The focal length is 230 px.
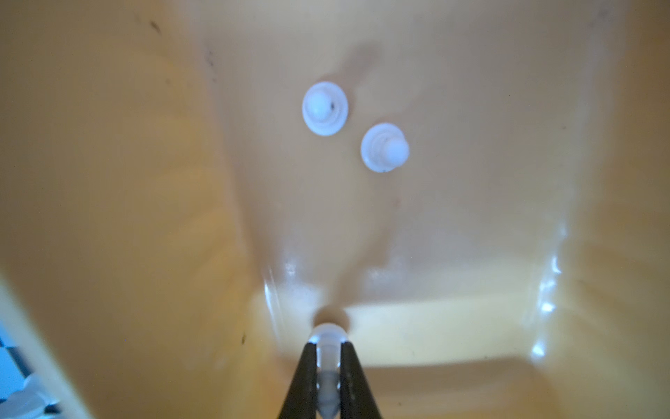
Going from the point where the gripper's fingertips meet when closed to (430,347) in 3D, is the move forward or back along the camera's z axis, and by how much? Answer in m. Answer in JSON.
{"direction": "forward", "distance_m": 0.025}

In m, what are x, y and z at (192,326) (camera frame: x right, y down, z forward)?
(-0.043, 0.031, 0.074)

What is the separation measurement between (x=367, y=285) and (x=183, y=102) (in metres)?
0.096

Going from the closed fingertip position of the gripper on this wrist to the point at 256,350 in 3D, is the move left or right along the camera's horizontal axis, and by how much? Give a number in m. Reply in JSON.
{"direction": "left", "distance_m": 0.032}

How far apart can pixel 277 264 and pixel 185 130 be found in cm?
5.9

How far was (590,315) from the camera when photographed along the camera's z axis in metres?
0.094

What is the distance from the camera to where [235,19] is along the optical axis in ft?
0.250

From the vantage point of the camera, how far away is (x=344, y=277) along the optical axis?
0.107m

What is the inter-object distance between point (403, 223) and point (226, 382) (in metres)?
0.090

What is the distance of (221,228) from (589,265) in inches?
5.68

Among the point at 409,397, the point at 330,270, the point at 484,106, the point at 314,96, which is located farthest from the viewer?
the point at 409,397

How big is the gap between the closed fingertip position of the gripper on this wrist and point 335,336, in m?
0.014

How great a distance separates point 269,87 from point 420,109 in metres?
0.054

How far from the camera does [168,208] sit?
69 mm

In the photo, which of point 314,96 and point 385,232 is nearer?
point 314,96

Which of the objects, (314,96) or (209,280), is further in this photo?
(209,280)

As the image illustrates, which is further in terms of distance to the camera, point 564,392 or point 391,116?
point 564,392

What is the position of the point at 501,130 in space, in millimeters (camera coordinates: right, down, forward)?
(63, -31, 85)

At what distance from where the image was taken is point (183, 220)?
0.074 meters

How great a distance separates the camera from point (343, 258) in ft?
0.339

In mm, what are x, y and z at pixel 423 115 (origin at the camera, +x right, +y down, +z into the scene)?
(34, -35, 84)

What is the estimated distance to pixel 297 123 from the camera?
0.086 m

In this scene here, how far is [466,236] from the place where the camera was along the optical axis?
3.88 inches

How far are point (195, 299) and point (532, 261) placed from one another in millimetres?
134

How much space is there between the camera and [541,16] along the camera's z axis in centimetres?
7.4

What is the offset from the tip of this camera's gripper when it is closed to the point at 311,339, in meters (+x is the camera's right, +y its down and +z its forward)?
(-0.007, 0.002, 0.017)

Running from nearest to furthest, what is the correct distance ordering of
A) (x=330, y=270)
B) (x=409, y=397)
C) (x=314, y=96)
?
(x=314, y=96), (x=330, y=270), (x=409, y=397)
